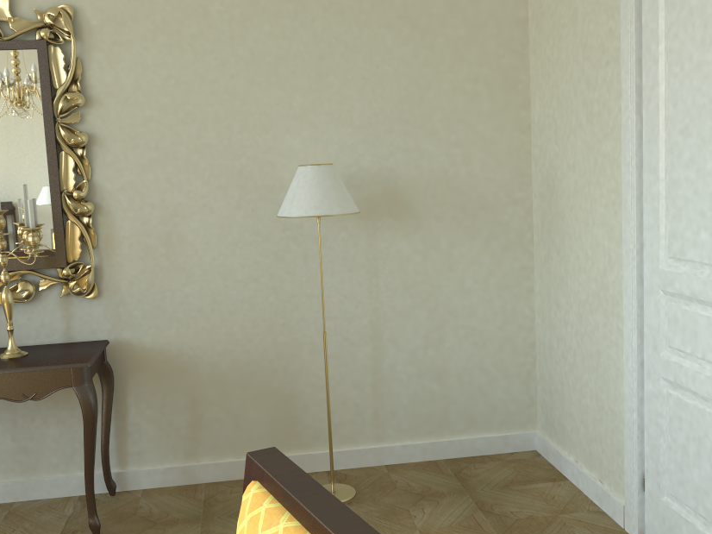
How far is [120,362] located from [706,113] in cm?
276

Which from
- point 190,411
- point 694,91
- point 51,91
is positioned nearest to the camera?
point 694,91

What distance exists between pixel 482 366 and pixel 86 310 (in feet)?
6.60

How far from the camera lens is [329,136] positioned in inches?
148

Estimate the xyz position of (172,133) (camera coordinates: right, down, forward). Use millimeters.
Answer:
(-876, -639, 3633)

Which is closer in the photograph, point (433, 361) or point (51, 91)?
point (51, 91)

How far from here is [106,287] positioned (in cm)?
366

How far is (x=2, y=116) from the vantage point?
346 cm

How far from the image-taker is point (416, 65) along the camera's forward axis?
3778mm

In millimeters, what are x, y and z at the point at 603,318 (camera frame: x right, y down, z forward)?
(1047, 218, 3257)

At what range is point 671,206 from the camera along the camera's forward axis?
272 centimetres

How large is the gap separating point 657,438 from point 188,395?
2154 millimetres

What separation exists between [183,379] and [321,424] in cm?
74

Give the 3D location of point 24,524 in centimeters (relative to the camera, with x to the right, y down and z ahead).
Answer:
(-150, 117, 343)

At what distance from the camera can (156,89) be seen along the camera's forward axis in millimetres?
3600

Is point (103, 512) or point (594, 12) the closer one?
point (594, 12)

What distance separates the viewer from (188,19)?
3.59m

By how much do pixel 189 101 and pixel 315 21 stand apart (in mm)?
723

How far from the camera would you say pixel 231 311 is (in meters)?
3.77

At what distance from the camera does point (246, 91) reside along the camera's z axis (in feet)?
12.0

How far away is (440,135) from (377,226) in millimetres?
553

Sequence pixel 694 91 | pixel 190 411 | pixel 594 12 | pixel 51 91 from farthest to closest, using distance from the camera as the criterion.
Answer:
pixel 190 411
pixel 51 91
pixel 594 12
pixel 694 91

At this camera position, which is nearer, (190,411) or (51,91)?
(51,91)
